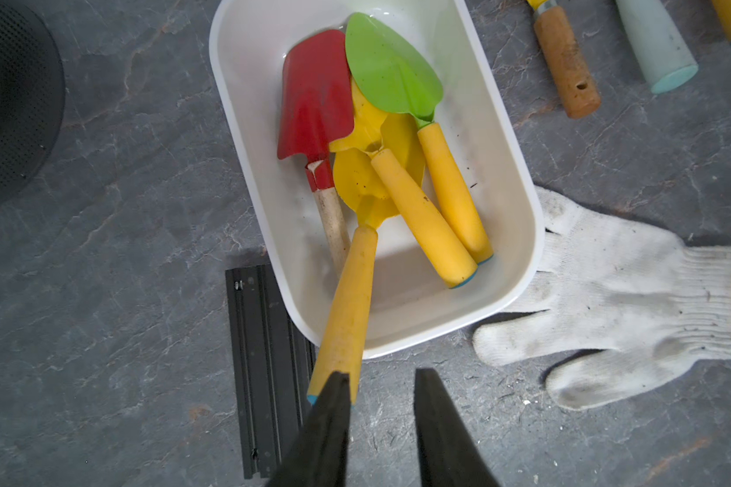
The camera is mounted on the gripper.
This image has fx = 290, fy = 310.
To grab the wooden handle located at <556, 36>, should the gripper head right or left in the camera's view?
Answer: right
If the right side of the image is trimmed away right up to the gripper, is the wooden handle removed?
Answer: yes
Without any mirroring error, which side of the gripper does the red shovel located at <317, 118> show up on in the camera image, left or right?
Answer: left
